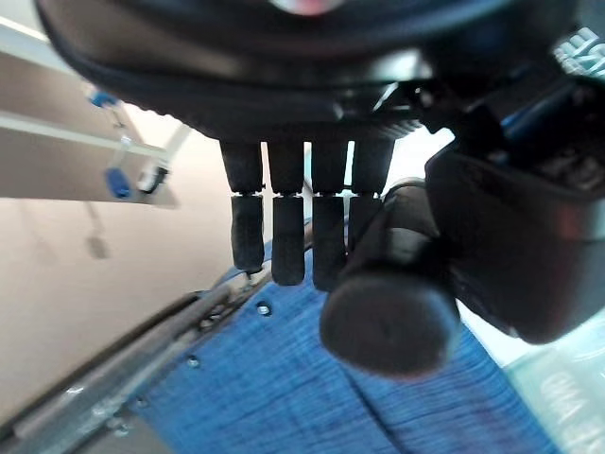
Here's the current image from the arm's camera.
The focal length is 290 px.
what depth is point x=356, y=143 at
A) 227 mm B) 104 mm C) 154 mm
B)
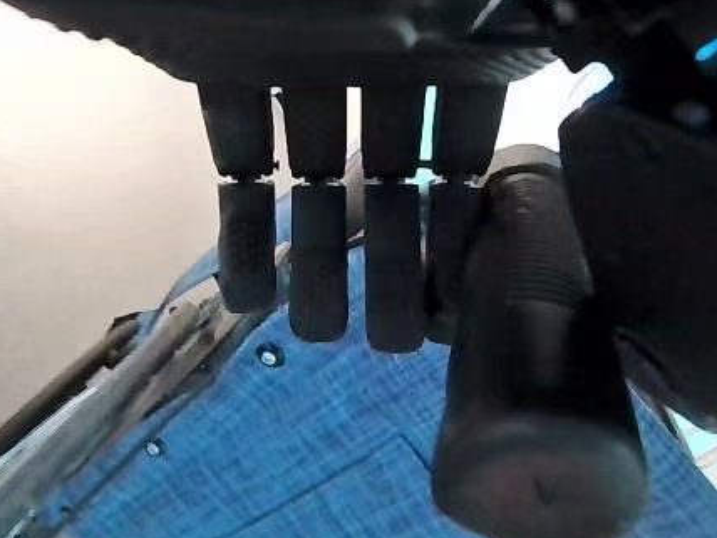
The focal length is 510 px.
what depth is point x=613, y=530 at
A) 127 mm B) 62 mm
B)
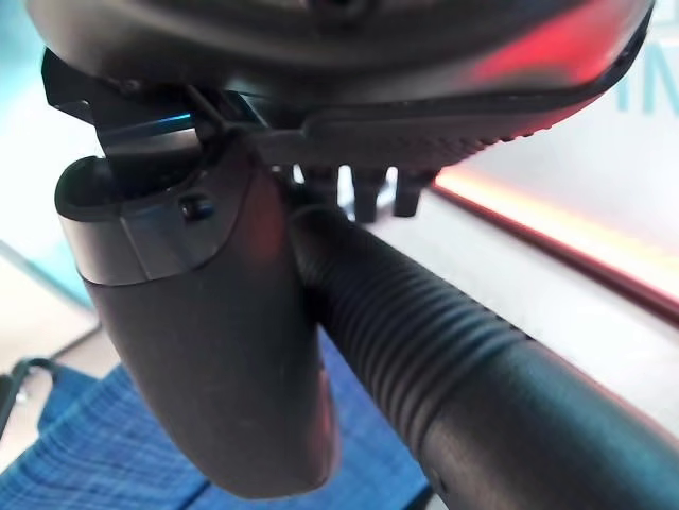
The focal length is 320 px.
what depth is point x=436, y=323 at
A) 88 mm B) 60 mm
B)
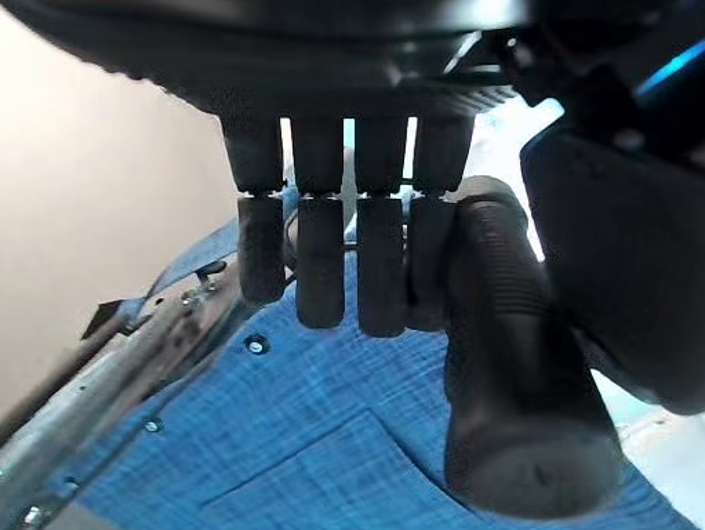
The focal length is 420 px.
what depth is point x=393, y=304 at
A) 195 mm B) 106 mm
B)
